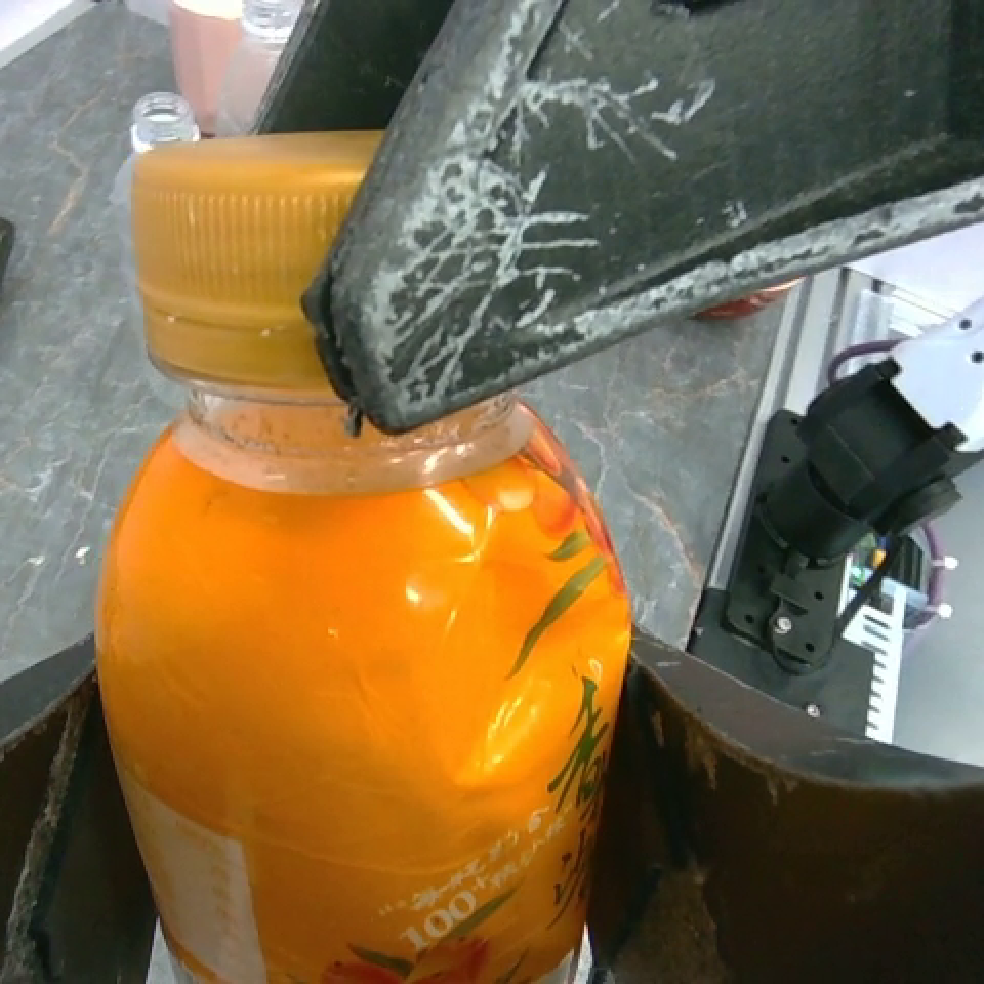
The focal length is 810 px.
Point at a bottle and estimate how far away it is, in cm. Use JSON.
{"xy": [353, 679], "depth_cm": 7.1}
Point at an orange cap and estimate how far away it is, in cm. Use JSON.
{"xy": [242, 236], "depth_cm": 6.2}
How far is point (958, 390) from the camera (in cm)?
40.2
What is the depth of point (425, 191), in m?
0.055
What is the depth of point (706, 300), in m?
0.065
